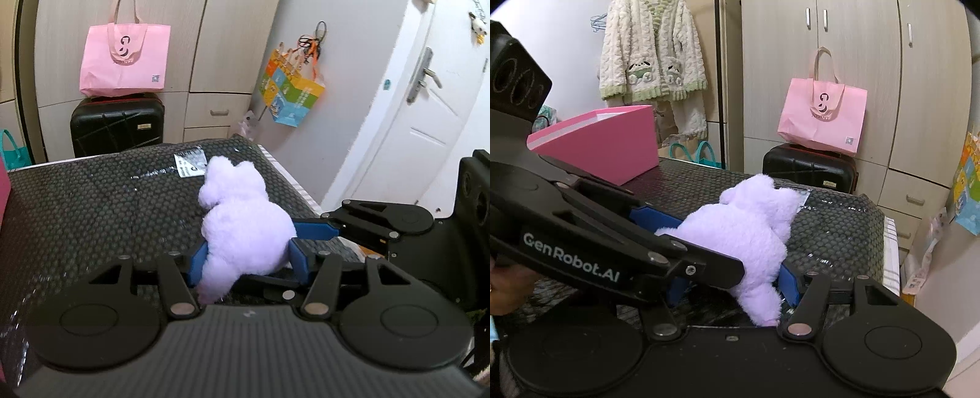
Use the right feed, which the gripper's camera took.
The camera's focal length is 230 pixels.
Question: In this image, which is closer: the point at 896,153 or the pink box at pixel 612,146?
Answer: The pink box at pixel 612,146 is closest.

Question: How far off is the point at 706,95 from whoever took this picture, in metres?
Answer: Roughly 1.188 metres from the viewpoint.

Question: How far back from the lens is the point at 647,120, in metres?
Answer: 0.335 metres from the camera.

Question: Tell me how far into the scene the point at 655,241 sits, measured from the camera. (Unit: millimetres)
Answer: Estimated at 88 millimetres.

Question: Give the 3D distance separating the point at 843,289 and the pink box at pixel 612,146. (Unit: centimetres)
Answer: Around 33.0 centimetres.

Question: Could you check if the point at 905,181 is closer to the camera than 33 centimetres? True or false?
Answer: False

